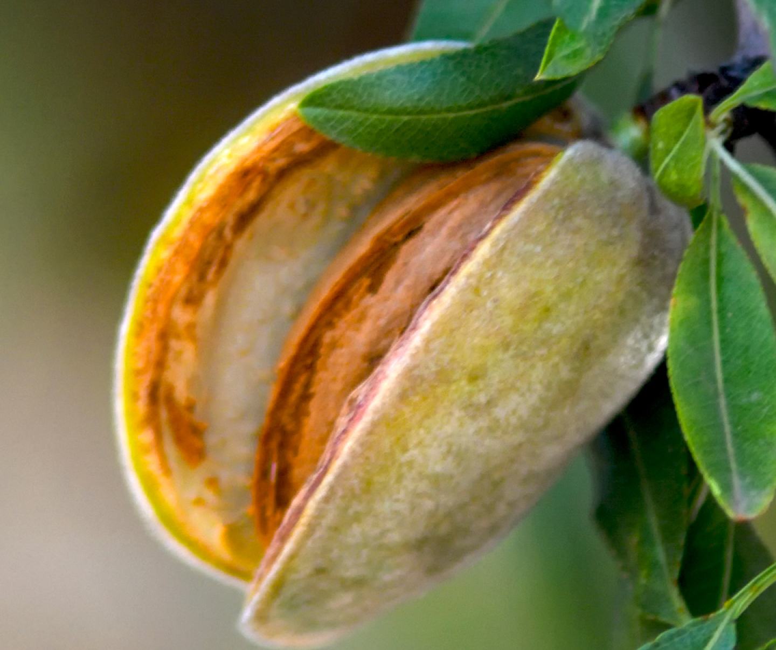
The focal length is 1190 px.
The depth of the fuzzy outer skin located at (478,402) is 7.4 cm.
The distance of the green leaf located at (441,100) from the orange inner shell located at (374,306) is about 1.4 cm.
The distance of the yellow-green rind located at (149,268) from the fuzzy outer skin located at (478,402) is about 2.4 cm.
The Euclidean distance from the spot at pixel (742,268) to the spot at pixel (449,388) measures 2.0 cm.
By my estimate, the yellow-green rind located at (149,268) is 8.1 cm from the camera.
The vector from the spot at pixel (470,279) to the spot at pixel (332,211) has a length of 1.6 cm.
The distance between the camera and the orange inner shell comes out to 7.9 cm.
